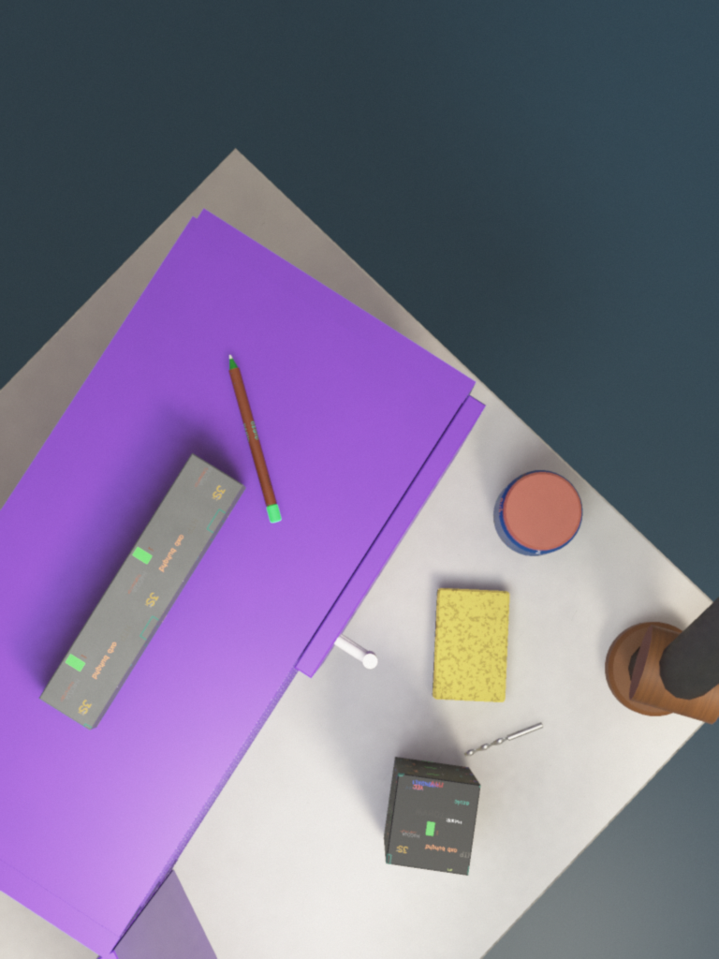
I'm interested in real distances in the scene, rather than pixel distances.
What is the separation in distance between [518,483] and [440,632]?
165 mm

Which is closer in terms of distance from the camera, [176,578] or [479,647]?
[176,578]

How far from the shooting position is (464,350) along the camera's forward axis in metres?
2.85

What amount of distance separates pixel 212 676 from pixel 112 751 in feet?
0.28

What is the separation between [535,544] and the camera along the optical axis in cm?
182.7

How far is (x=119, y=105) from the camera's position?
2.87 m

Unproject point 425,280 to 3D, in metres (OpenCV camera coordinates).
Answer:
(0.088, -0.265, 2.851)

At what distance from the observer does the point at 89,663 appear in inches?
56.29

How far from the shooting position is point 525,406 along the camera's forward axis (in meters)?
2.84

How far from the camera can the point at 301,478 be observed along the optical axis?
1.48 metres

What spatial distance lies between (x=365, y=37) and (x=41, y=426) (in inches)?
43.94

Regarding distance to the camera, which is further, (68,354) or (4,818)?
(68,354)

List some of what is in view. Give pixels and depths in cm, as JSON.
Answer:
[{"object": "pen", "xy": [254, 441], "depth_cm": 147.0}, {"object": "box", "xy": [142, 593], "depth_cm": 143.2}]

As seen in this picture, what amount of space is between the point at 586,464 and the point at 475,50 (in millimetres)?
575

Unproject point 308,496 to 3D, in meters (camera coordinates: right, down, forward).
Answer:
(-0.035, 0.012, 1.476)

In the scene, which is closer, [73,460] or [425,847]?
[73,460]

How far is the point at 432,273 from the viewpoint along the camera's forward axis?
285.1cm

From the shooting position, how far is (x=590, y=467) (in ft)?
9.30
